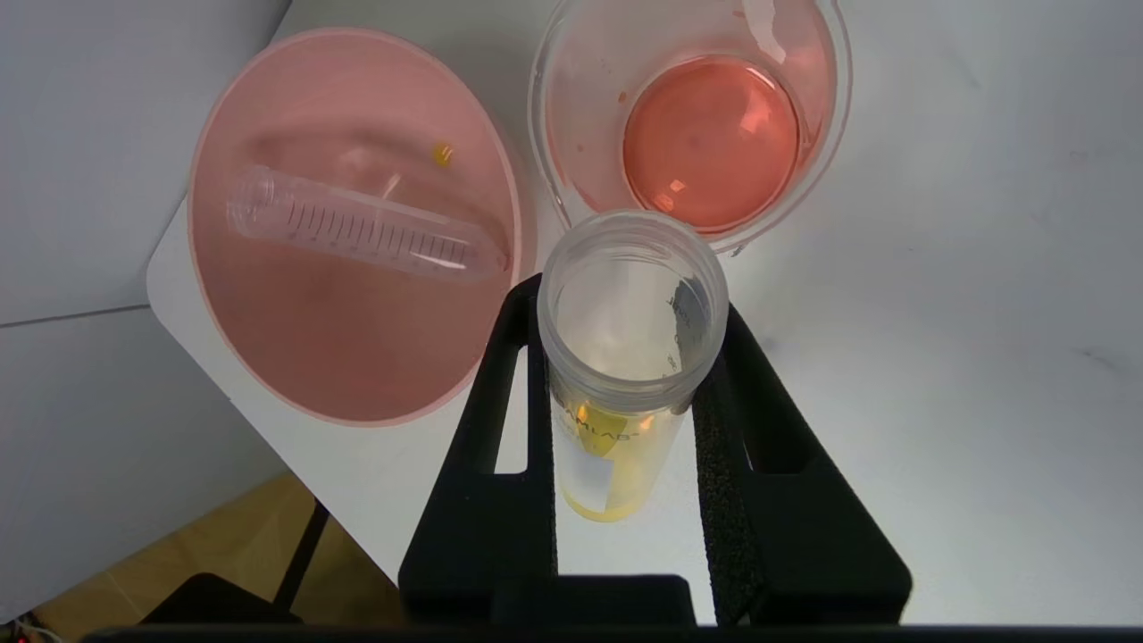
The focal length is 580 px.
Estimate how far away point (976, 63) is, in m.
0.210
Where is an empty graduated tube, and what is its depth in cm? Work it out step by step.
Position in the image: (362, 228)
Opposite edges: (231, 196), (499, 256)
Apparent size = sqrt((499 - 231)**2 + (256 - 196)**2) = 275 px
Real size ~ 11.6 cm
Depth = focal length * real size / apparent size = 580 * 11.6 / 275 = 24.5 cm
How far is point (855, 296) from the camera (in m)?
0.235
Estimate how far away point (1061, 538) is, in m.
0.226
